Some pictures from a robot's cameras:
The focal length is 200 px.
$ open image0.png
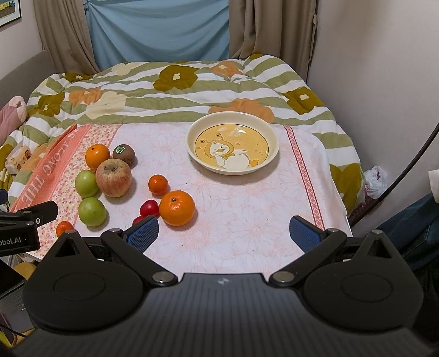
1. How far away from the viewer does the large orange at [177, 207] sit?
30.8 centimetres, roughly.
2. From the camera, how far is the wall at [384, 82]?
The depth is 65.9 centimetres.
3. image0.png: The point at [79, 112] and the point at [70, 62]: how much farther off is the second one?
Roughly 27.0 centimetres.
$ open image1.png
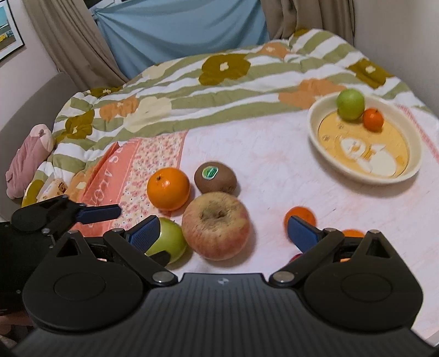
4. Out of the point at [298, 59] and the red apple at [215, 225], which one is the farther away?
That would be the point at [298, 59].
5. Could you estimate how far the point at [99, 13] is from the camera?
Somewhere near 97.2 centimetres.
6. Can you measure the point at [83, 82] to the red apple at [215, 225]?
~168.7 centimetres
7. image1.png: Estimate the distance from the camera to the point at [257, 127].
Roughly 34.8 centimetres.
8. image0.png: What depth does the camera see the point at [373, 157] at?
Close to 81.9 centimetres.
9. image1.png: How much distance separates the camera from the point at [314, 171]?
26.1 centimetres or so.
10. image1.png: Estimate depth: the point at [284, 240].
21.5 centimetres, roughly.
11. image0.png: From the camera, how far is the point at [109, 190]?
I'd say 32.3 centimetres.
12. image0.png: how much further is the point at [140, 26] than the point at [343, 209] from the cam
Looks like 92.9 centimetres.
